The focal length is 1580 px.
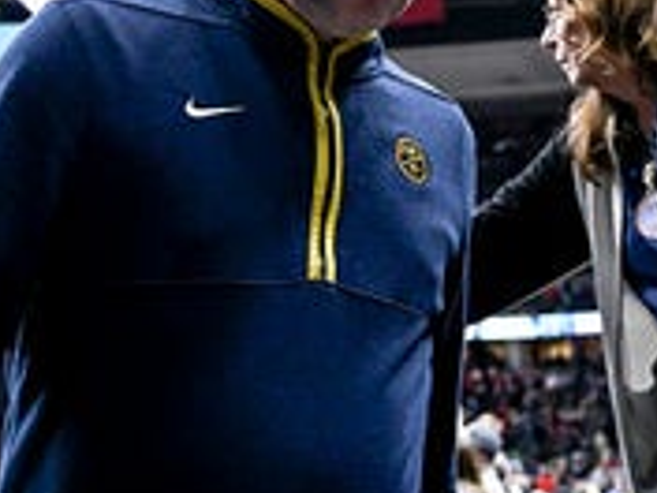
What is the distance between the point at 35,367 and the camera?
4.89 ft

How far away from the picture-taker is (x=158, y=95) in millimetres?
1506

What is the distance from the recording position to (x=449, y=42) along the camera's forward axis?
2751 cm

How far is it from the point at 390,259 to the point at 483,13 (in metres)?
26.1

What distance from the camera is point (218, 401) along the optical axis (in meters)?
1.42

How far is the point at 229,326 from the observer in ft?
4.74

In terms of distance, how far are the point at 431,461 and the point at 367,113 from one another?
0.42 meters

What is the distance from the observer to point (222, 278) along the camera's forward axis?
1.45 meters

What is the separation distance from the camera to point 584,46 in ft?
8.86

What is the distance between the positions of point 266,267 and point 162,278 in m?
0.10

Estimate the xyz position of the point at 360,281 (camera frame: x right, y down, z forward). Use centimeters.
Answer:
(3, 3, 154)

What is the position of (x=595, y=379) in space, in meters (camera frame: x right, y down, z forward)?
(4.88, 2.42, 28.61)

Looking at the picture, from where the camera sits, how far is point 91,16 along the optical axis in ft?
4.98

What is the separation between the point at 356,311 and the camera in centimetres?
152

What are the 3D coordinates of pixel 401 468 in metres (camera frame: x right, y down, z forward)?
(0.07, 0.22, 1.54)

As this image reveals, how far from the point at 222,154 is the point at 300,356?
21 cm

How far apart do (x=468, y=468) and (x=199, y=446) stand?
7312mm

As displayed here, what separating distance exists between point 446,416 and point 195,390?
49cm
